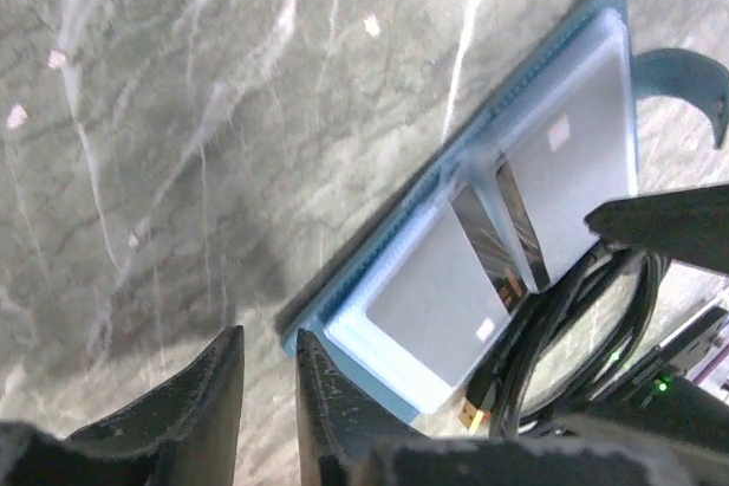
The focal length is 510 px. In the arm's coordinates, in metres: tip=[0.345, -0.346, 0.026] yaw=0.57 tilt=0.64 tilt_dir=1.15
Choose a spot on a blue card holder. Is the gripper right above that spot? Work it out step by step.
Blue card holder: at (676, 73)
Going straight down, the gripper lands at: (251, 318)
Error right in the image ≈ 0.177 m
Error up in the image ≈ 0.060 m
Image right, in the arm's axes = (cos(yaw), sin(yaw)) = (cos(0.57), sin(0.57)) = (0.842, 0.540)
Image up, in the arm's axes = (-sin(yaw), cos(yaw)) = (-0.540, 0.842)
Move = error right · image right + error up · image up = 0.177 · (0.842, 0.540) + 0.060 · (-0.540, 0.842) = (0.117, 0.146) m
Goal = tip + move = (0.345, -0.346) + (0.117, 0.146) = (0.462, -0.200) m
Length of the move = √(0.117² + 0.146²) = 0.187 m
Lined up (within 0.02 m)? 0.187 ≥ 0.02, so no
